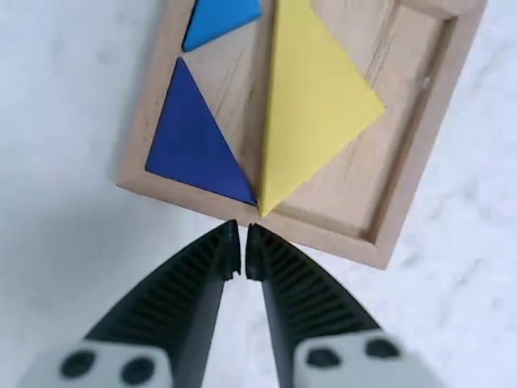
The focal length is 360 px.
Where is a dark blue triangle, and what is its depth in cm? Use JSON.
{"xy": [193, 149], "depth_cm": 17.6}
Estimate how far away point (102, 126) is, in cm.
18.2
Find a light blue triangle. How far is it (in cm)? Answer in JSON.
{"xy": [219, 21], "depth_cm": 17.1}
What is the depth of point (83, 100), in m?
0.181
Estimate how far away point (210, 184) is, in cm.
17.7
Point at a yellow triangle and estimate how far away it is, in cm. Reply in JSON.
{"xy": [311, 105], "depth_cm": 17.4}
